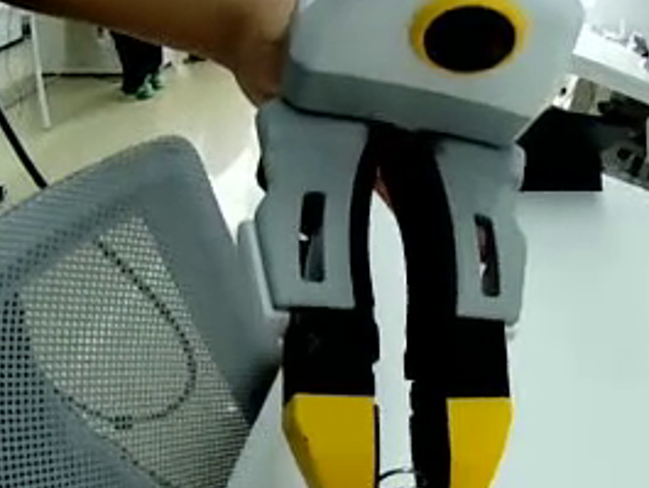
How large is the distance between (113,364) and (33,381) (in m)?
0.05

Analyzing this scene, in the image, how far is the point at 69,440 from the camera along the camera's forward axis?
22.6 cm

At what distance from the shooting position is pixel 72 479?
22.3 cm

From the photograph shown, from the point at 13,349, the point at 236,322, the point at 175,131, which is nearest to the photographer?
the point at 13,349

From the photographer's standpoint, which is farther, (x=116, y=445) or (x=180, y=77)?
(x=180, y=77)

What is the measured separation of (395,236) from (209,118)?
2470 mm

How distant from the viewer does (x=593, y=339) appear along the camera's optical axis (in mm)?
383

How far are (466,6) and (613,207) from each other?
60.9 cm

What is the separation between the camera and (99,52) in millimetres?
3398

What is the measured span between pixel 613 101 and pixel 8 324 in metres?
2.69

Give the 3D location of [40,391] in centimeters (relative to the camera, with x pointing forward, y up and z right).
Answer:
(21.7, -6.1, -14.1)

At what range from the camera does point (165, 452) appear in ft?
0.90

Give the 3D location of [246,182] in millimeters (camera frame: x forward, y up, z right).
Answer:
(2159, 264, -331)

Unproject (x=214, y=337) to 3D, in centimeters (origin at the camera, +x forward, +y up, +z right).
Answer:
(31.0, -5.5, -6.9)

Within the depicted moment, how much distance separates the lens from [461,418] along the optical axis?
123 mm

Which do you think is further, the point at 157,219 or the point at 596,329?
the point at 596,329

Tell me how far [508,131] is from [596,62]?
6.688 feet

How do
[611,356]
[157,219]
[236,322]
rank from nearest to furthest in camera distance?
[157,219], [236,322], [611,356]

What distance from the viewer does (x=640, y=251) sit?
0.52 meters

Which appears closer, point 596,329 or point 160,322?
point 160,322

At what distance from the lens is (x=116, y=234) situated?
10.06 inches

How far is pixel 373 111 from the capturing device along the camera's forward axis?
0.15 metres

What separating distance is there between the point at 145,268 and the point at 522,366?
26.6 centimetres
